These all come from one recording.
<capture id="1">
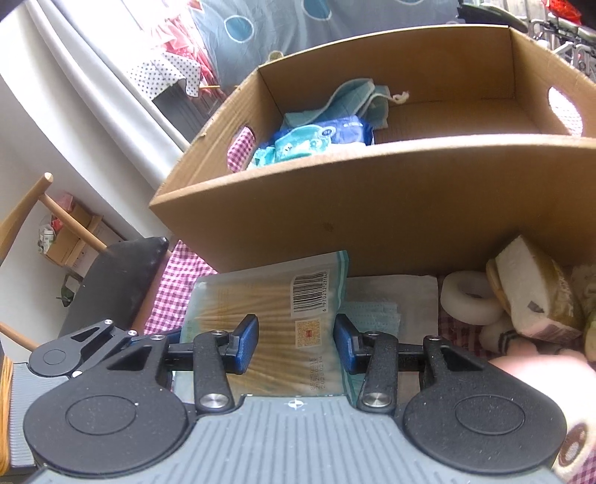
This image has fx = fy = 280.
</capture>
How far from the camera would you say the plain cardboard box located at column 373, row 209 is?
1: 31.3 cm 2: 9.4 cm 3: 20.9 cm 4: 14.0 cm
4

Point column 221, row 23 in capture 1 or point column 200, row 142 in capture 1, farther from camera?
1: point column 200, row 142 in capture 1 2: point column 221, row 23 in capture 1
2

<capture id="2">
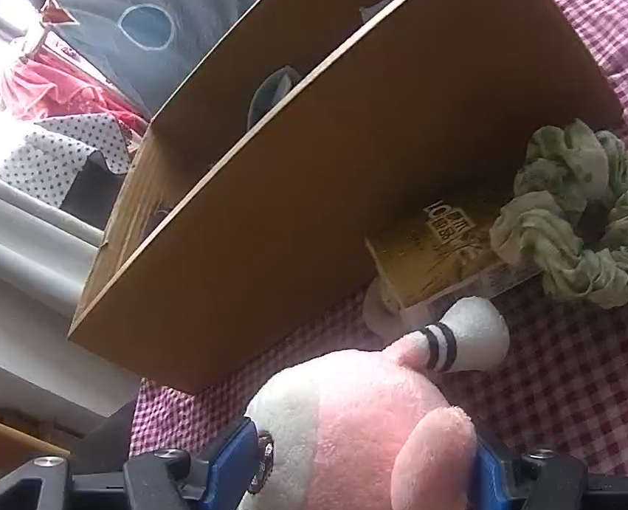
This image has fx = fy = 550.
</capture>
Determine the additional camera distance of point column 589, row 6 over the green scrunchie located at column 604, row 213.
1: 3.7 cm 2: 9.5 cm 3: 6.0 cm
2

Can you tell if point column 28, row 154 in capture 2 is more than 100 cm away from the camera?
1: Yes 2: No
1

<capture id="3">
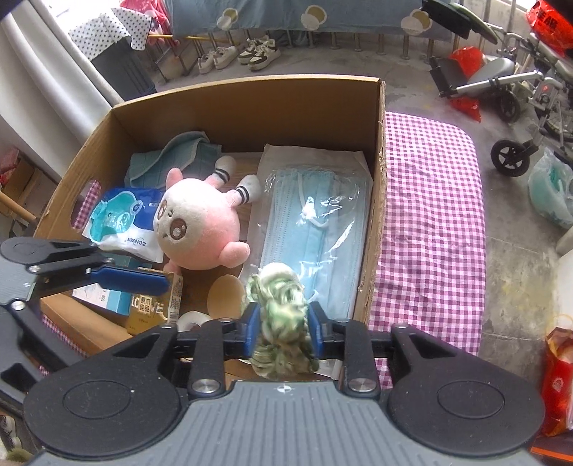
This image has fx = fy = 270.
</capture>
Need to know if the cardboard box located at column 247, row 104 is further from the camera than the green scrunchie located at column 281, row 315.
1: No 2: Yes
2

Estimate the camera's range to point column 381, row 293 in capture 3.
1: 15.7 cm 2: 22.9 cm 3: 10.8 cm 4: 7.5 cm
2

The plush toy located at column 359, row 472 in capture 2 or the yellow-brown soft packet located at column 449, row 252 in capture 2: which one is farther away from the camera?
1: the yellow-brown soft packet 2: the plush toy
1

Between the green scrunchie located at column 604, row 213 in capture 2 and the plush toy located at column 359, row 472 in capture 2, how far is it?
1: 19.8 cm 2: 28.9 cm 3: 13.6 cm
3

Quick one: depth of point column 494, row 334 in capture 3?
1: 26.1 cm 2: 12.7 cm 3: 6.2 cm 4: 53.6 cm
4

